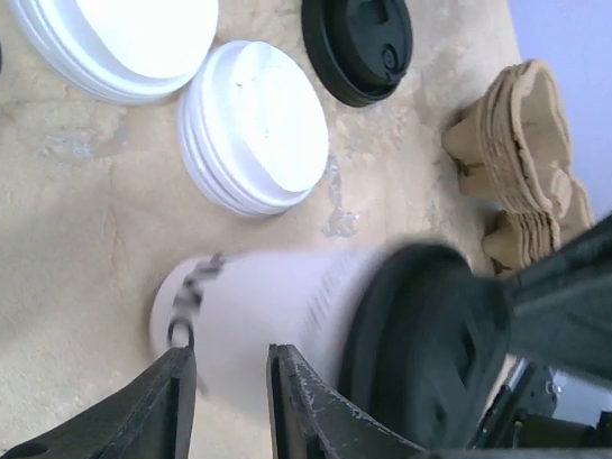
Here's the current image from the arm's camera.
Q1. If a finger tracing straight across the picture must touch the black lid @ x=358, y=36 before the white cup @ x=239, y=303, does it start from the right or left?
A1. right

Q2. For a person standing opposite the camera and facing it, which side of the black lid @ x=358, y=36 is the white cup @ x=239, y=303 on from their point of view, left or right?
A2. right

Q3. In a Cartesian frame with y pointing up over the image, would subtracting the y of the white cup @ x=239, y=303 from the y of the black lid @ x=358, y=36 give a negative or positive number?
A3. positive

